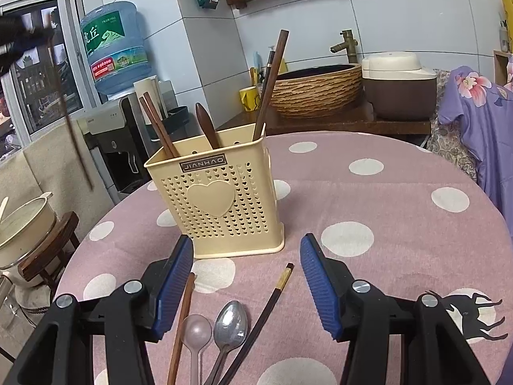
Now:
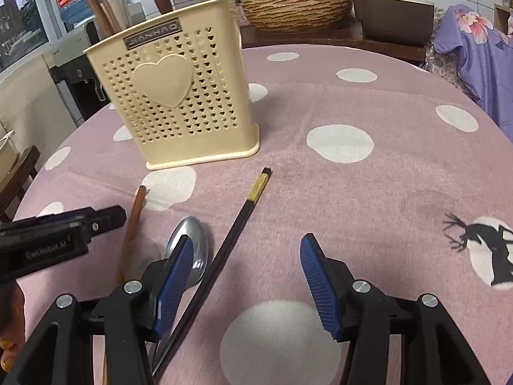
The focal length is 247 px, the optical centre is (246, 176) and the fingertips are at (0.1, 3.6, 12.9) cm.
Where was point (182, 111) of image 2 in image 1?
[225, 219]
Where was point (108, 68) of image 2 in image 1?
[166, 183]
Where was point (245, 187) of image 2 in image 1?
[273, 278]
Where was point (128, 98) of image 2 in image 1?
[182, 207]
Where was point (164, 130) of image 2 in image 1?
[209, 231]
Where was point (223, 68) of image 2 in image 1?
[258, 191]
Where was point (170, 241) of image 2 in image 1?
[218, 318]
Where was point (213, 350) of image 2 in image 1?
out of view
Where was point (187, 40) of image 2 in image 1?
[231, 170]
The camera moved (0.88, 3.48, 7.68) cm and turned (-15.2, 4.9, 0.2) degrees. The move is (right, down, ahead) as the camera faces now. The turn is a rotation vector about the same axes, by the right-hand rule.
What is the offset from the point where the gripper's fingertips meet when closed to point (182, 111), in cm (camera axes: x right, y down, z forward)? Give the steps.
Same point in image 1: (225, 219)
Lens distortion: too large to triangulate
Estimated depth ~ 21.8 cm
Right of the camera ~ -6.0 cm
Down from the camera ~ -6.1 cm
Offset = (right, down, depth) - fingertips = (-6.0, -6.1, 21.8) - (0.1, 3.6, 12.9) = (-6.1, -9.7, 8.9) cm
Would closing now pinch that exact spot? no
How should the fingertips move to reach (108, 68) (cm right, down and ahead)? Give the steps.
Same point in image 1: (166, 183)
Lens distortion: too large to triangulate
Estimated depth ~ 18.3 cm
Right of the camera ~ -12.6 cm
Down from the camera ~ -9.8 cm
Offset = (right, down, depth) - fingertips = (-12.6, -9.8, 18.3) - (0.1, 3.6, 12.9) = (-12.7, -13.4, 5.4) cm
Would closing now pinch that exact spot? no
